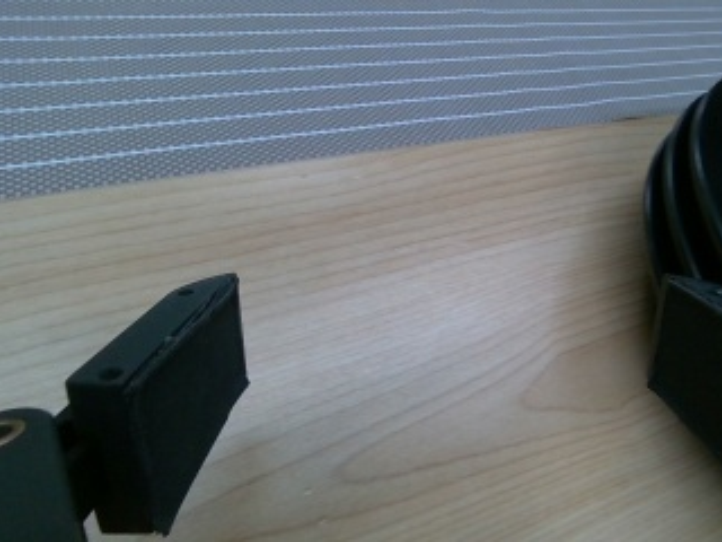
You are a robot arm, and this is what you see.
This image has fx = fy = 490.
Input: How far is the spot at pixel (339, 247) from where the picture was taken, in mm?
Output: 167mm
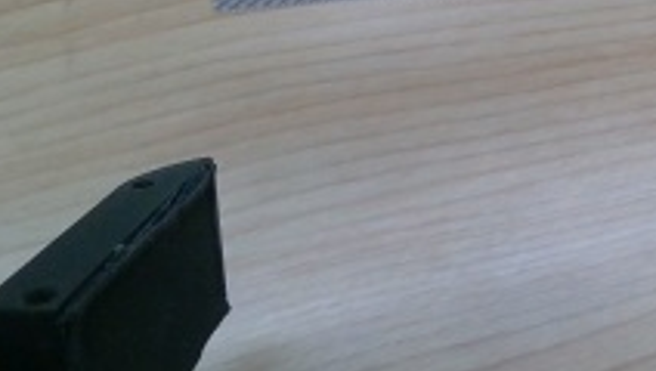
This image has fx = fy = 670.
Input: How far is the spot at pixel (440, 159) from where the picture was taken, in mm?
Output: 147mm
